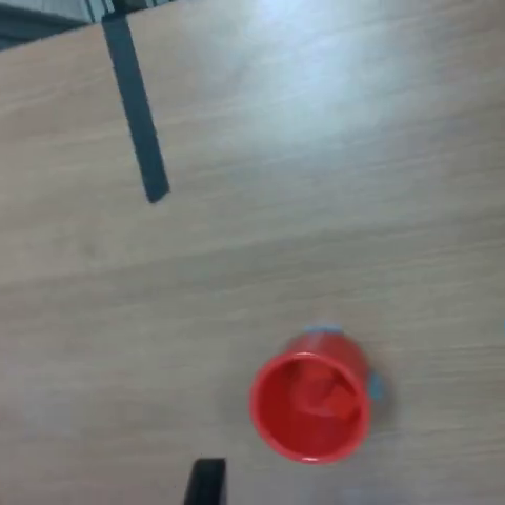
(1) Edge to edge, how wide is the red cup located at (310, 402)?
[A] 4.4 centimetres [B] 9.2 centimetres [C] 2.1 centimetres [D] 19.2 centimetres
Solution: [B] 9.2 centimetres
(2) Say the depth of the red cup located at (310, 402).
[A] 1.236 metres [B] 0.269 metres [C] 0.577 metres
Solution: [C] 0.577 metres
